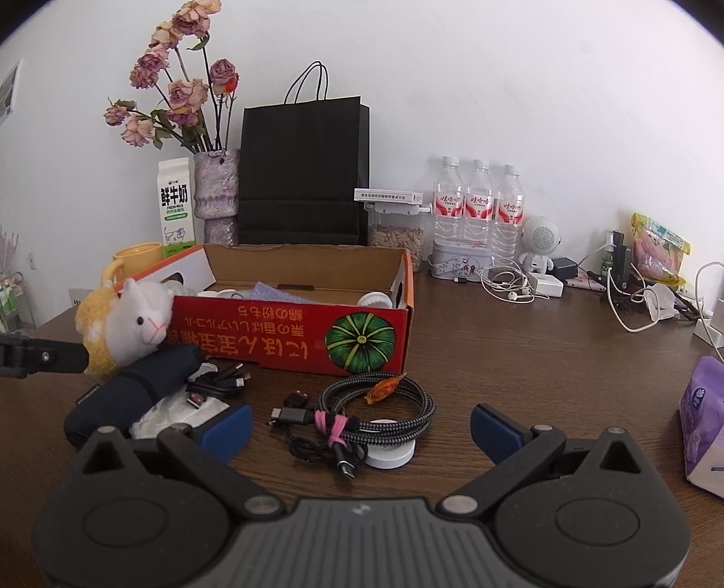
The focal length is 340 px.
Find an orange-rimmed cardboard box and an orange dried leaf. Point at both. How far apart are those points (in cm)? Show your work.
Orange-rimmed cardboard box: at (333, 335), depth ~ 28.1 cm
Orange dried leaf: at (383, 388), depth ~ 26.6 cm
Gap across the image ~ 5.9 cm
Depth gap = 28.1 - 26.6 = 1.5 cm
Distance = sqrt(gap across the image**2 + depth gap**2) = sqrt(5.9**2 + 1.5**2) = 6.1 cm
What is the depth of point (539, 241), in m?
0.590
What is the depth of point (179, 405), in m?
0.234
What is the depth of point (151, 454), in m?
0.071
